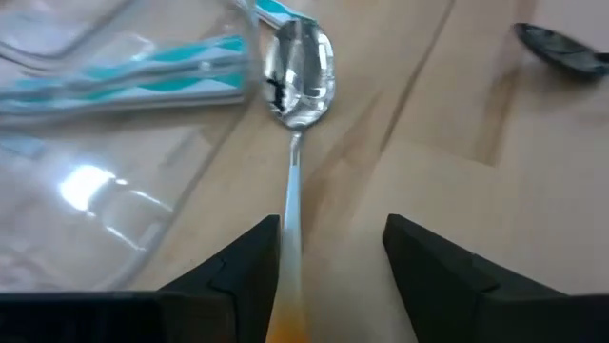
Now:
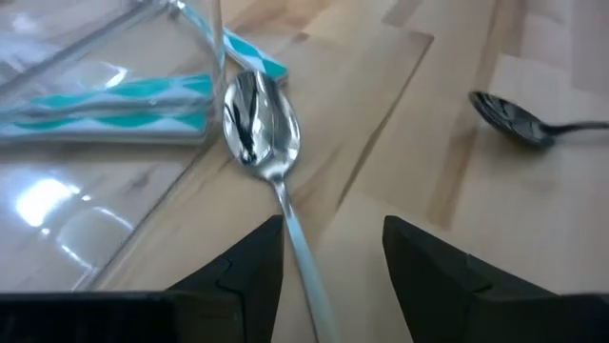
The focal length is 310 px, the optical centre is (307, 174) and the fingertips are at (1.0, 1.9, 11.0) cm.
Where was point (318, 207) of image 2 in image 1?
[361, 155]
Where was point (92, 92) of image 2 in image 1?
[135, 61]
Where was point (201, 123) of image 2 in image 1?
[238, 81]
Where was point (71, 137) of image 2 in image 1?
[122, 106]
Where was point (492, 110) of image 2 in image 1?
[539, 40]
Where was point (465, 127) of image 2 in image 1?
[508, 64]
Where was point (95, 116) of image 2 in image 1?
[142, 83]
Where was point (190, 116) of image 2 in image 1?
[228, 75]
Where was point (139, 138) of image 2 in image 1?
[184, 102]
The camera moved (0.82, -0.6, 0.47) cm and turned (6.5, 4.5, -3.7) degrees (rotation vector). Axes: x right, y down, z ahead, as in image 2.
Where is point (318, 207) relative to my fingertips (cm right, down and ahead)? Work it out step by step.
Same point in image 1: (361, 155)
Lens distortion: small
Without the rotation = (361, 155) rotated by (-6.5, -4.5, 3.7) degrees = (336, 193)
Shift in x = 336 - 318 = 18 px
Pixels from centre = 336 - 307 = 29 px
Depth = (focal length × move right - pixels from centre × move ahead) / shift = (310 × 0.82 - 29 × 0.47) / 18 = (254.2 - 13.63) / 18 = 240.57 / 18 = 13.4 cm
Right of the camera = (x - centre x) × depth / focal length = (318 - 307) × 13.4 / 310 = 0.5 cm
Down from the camera = (y - centre y) × depth / focal length = (207 - 174) × 13.4 / 310 = 1.4 cm
From the fingertips = (right, down, depth) - fingertips = (0.5, 1.4, 13.4) - (1.0, 1.9, 11.0) = (-0.5, -0.5, 2.4) cm
Would closing now pinch that exact spot? no
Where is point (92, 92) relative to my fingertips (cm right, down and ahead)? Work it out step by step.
Same point in image 1: (135, 61)
Lens distortion: small
Without the rotation = (135, 61) rotated by (-6.5, -4.5, 3.7) degrees = (116, 84)
Shift in x = 116 - 92 = 24 px
Pixels from centre = 116 - 307 = -191 px
Depth = (focal length × move right - pixels from centre × move ahead) / shift = (310 × 0.82 - (-191) × 0.47) / 24 = (254.2 - (-89.77)) / 24 = 343.97 / 24 = 14.3 cm
Right of the camera ≈ -10.1 cm
Down from the camera ≈ -3.8 cm
From the fingertips = (right, down, depth) - fingertips = (-10.1, -3.8, 14.3) - (1.0, 1.9, 11.0) = (-11.1, -5.7, 3.3) cm
Would closing now pinch that exact spot? no
